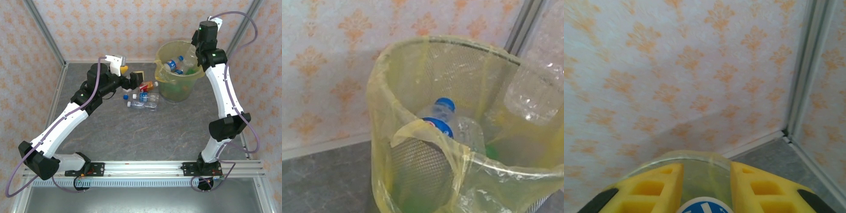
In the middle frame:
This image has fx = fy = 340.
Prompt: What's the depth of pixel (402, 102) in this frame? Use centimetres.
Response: 46.1 centimetres

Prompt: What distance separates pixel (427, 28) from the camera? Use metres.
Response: 0.665 metres

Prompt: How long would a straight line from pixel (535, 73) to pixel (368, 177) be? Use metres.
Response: 0.370 metres

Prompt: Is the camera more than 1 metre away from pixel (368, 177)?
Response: no

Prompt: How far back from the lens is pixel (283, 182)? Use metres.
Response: 0.553 metres

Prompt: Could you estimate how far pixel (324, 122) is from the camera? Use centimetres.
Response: 65.4 centimetres

